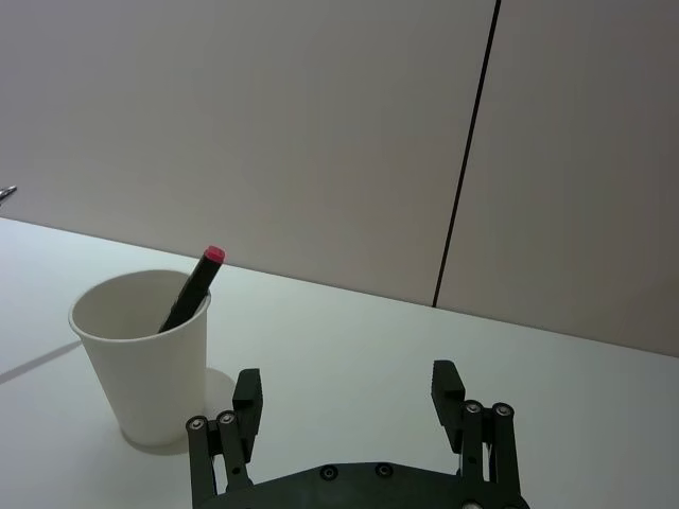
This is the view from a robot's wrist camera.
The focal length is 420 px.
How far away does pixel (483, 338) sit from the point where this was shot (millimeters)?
458mm, roughly.
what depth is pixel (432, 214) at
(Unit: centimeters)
It's about 45.0cm away.
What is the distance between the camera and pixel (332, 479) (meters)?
It's about 0.111m away.
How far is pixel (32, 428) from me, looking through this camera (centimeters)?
Close to 32.3cm.
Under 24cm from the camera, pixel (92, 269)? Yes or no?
No
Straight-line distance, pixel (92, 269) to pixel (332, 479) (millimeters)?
It's about 507mm.
